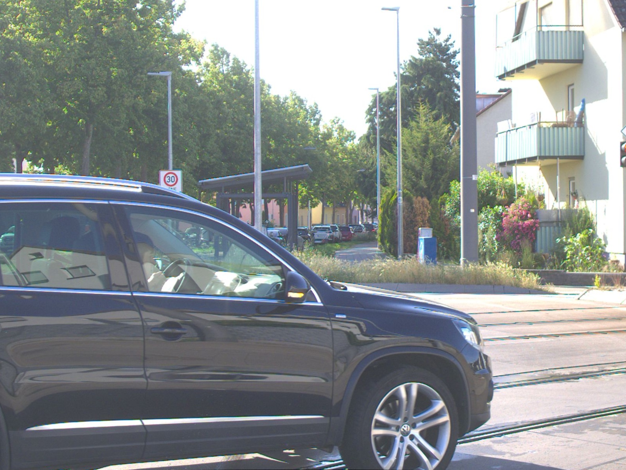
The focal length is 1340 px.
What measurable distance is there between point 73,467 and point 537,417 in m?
4.63

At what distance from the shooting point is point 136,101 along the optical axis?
165ft

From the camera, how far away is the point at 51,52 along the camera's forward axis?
4981cm

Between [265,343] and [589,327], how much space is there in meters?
11.1

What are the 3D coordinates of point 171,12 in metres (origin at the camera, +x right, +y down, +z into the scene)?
(-6.34, -9.92, 60.12)

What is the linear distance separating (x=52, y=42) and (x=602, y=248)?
2215cm

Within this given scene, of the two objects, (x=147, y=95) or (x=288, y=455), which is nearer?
(x=288, y=455)

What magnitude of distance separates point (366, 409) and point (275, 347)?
81 centimetres

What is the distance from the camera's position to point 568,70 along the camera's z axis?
40598 mm

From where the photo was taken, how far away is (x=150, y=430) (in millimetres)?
6438

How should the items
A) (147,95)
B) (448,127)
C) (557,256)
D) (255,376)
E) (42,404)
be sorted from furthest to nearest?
(448,127), (147,95), (557,256), (255,376), (42,404)

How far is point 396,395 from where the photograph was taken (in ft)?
23.2

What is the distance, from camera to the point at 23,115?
46761mm

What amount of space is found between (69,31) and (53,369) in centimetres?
4765

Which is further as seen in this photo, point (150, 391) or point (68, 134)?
point (68, 134)

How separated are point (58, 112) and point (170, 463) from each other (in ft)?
150

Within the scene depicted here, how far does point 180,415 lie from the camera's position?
21.3 feet

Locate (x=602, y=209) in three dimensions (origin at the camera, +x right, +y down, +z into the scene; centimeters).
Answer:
(821, -73, 3812)

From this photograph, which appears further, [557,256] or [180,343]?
[557,256]

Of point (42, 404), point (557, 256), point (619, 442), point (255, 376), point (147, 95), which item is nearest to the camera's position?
point (42, 404)

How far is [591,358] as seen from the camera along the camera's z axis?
13.8 metres

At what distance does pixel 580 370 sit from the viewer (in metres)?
12.8

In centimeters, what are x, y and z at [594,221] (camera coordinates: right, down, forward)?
(795, -36, 3804)
